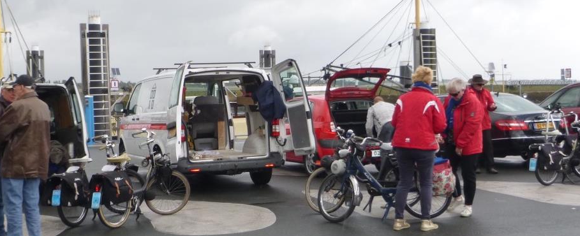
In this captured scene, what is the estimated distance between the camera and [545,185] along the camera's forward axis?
10.4 m

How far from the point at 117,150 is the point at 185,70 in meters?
4.47

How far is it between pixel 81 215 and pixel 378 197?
3.85m

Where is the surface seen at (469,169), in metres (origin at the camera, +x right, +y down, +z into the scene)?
(2.02, 0.59, 8.13)

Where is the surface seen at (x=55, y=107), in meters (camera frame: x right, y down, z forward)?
(-3.43, -0.16, 10.95)

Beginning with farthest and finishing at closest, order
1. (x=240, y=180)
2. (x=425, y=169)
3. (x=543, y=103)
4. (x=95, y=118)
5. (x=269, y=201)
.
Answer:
(x=95, y=118) > (x=543, y=103) > (x=240, y=180) > (x=269, y=201) > (x=425, y=169)

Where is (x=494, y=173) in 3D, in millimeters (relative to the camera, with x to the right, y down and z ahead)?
(3460, 949, 12210)

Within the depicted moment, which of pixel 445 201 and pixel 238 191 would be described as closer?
pixel 445 201

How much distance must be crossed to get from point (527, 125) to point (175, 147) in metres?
6.21

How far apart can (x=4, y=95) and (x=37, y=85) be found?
10.4 feet

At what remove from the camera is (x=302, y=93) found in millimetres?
10742

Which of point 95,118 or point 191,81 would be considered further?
point 95,118

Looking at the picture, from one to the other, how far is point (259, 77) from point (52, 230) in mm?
4167

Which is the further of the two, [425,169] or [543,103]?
[543,103]

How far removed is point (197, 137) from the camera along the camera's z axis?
12.1 m

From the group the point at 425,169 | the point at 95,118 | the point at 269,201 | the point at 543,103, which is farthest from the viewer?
the point at 95,118

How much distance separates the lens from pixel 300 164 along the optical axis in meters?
15.0

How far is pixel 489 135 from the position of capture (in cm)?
1158

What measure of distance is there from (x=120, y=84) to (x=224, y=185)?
1080 inches

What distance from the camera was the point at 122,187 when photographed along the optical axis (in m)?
8.10

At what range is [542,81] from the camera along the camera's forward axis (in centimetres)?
6472

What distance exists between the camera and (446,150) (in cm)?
890

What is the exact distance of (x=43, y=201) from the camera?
7798 mm
